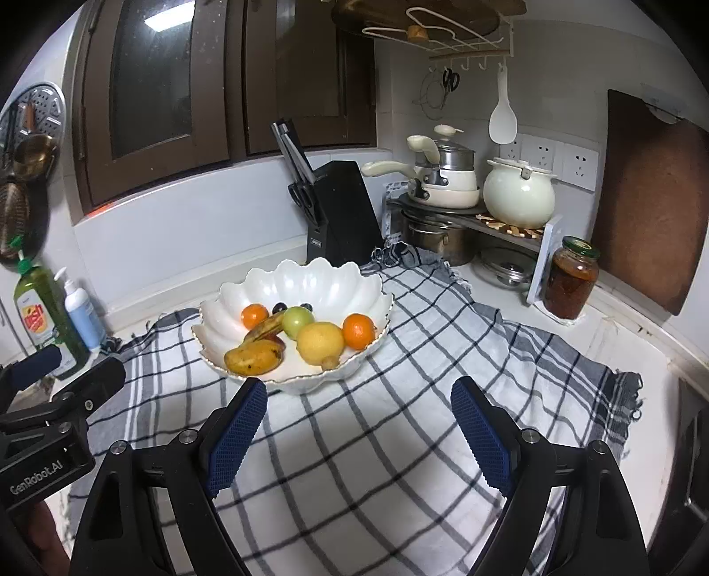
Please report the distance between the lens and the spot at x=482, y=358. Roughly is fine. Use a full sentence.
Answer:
From the lens, the spot at x=482, y=358 is about 362 mm away.
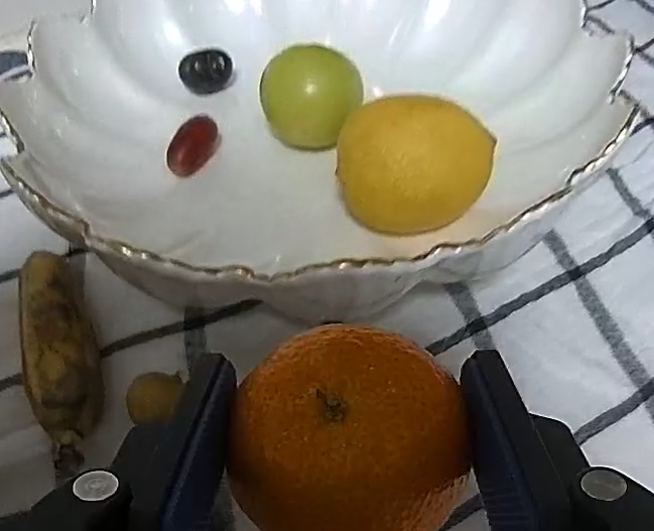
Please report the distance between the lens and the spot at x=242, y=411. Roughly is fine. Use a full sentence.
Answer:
From the lens, the spot at x=242, y=411 is about 108 mm away.
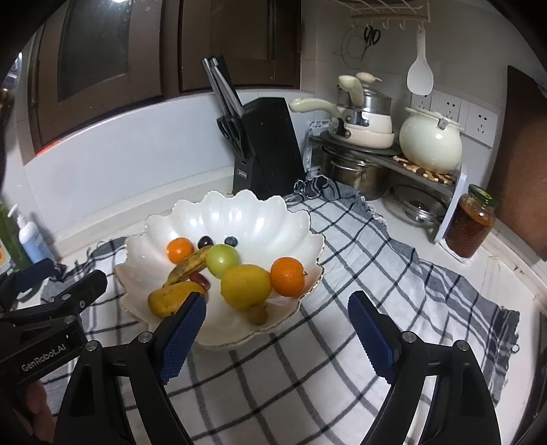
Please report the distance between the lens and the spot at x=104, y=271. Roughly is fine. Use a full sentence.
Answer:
From the lens, the spot at x=104, y=271 is about 296 mm away.
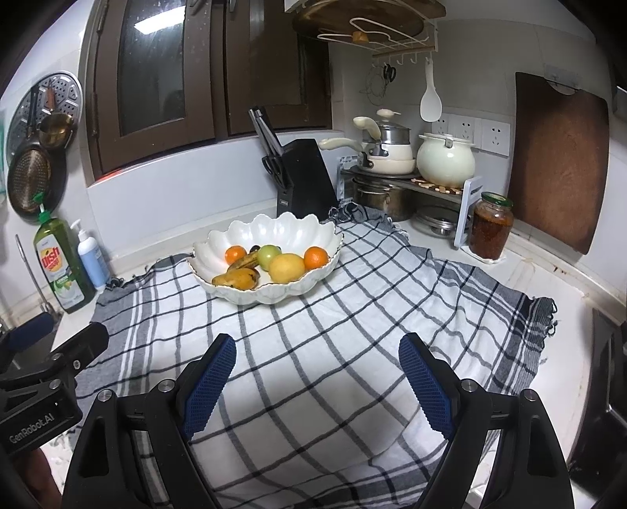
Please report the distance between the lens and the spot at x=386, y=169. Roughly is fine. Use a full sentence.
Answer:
From the lens, the spot at x=386, y=169 is about 591 mm away.
